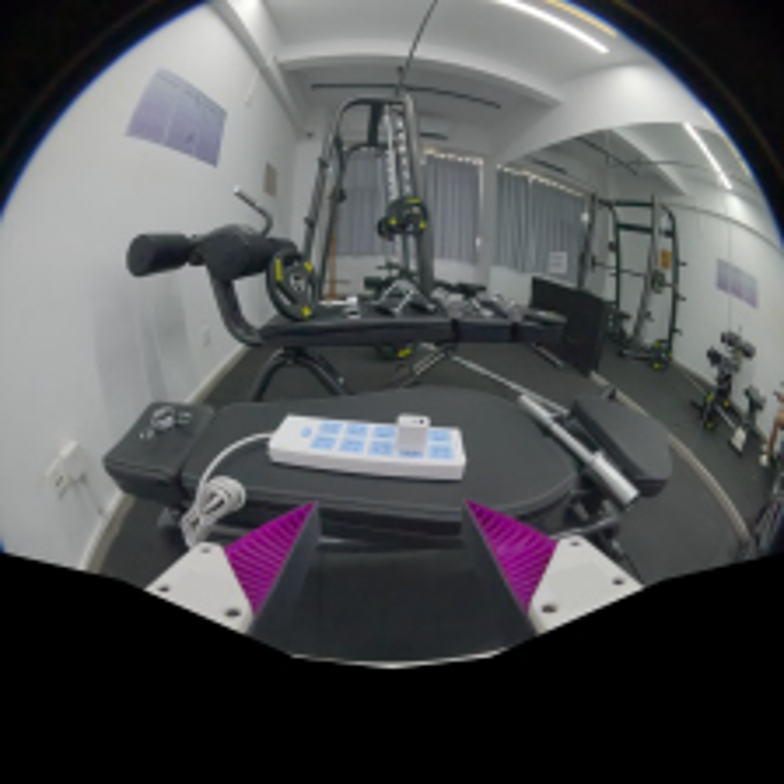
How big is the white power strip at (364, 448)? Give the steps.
Actual size ≈ 29.0 cm
Edge pixels: (271, 448), (460, 448)
Size in the image = 460 − 271 = 189 px
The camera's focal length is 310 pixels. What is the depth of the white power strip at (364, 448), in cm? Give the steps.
Depth = focal length × actual size / size in the image = 310 × 29.0 / 189 = 47.6 cm
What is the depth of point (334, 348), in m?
2.521
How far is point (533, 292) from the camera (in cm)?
301.2
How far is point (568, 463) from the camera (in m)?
0.548
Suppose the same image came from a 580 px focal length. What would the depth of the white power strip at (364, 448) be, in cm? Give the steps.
Depth = focal length × actual size / size in the image = 580 × 29.0 / 189 = 89.0 cm
